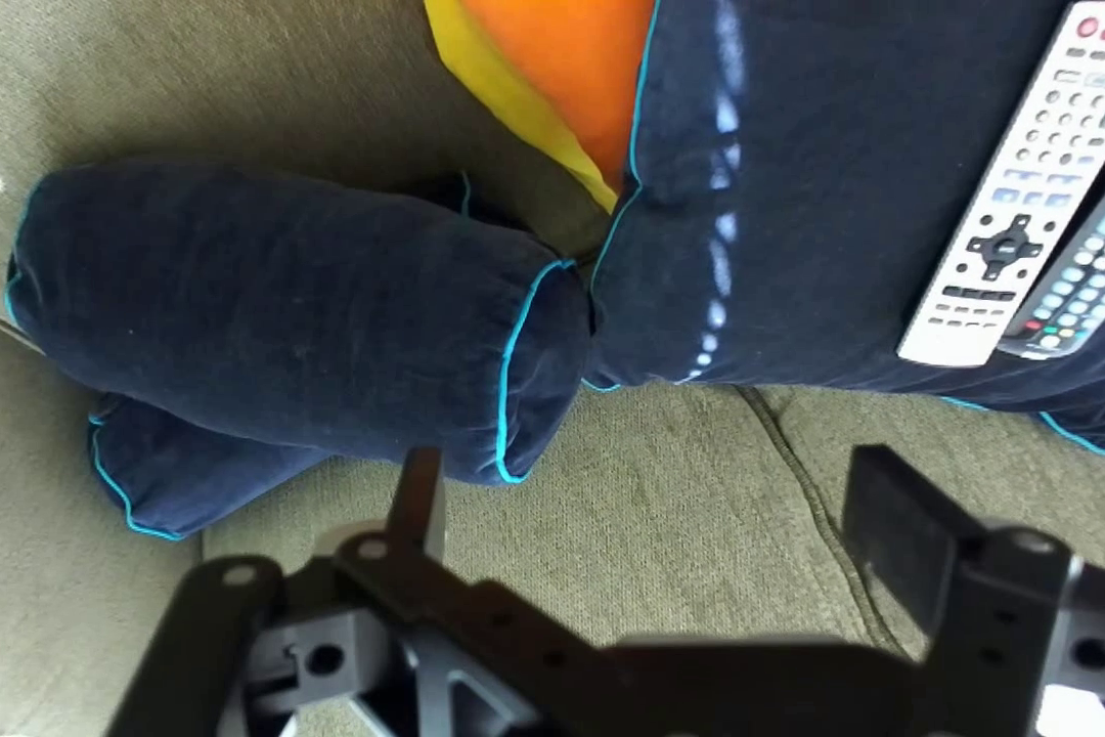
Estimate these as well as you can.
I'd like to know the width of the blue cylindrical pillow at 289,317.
17.6cm
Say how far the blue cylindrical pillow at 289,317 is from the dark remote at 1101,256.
44.7cm
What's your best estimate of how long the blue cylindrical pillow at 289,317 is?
40.7cm
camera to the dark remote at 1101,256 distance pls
38.9cm
